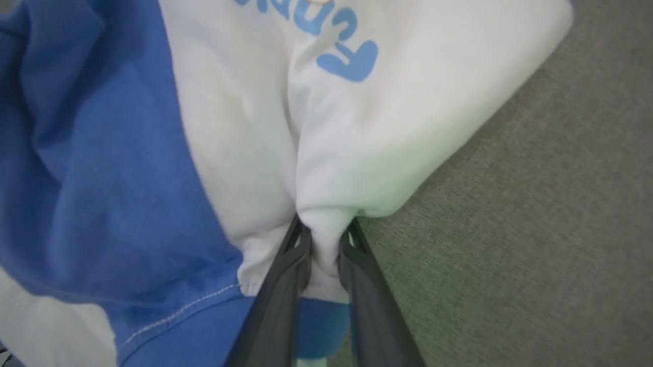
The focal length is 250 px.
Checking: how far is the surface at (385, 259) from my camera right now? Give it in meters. The depth is 0.105 m.
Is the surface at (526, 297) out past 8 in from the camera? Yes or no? no
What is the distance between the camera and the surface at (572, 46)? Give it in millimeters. 108 mm.
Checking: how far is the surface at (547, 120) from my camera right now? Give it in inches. The depth is 4.2 in.
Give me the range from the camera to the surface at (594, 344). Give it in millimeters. About 103 mm from the camera.
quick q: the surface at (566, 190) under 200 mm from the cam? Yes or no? yes
